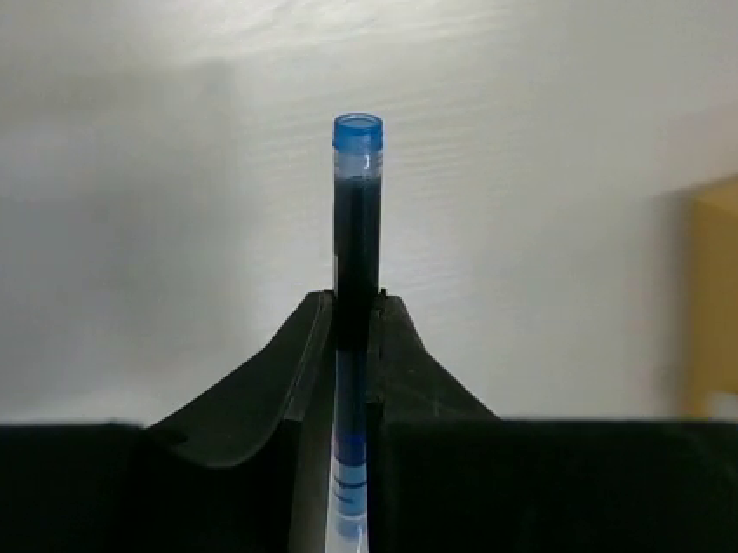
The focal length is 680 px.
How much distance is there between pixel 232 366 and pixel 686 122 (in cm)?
20.8

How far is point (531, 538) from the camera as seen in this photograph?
0.03 metres

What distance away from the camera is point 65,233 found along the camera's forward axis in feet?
0.67

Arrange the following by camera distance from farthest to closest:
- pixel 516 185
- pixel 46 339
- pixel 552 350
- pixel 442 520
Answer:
pixel 552 350, pixel 516 185, pixel 46 339, pixel 442 520

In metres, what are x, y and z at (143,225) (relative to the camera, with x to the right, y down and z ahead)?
(-0.070, -0.016, 0.212)

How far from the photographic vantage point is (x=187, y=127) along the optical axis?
206 millimetres

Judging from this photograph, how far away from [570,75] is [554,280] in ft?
0.28

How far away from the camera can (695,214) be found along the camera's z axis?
0.29 metres

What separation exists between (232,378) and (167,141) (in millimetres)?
129

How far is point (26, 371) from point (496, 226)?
0.556 ft

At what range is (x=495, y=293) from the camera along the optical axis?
0.897 feet

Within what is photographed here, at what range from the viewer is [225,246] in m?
0.22

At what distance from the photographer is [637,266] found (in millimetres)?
297

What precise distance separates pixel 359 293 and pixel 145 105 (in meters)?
0.10

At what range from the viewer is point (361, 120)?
0.422ft

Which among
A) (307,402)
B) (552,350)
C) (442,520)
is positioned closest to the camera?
(442,520)

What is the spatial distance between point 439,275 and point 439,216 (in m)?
0.02

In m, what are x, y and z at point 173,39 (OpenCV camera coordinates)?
(-0.057, -0.069, 0.195)

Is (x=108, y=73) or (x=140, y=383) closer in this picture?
(x=108, y=73)

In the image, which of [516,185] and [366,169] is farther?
[516,185]

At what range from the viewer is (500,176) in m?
0.25

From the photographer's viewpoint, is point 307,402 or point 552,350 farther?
point 552,350

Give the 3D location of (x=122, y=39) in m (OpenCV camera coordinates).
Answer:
(-0.070, -0.068, 0.190)
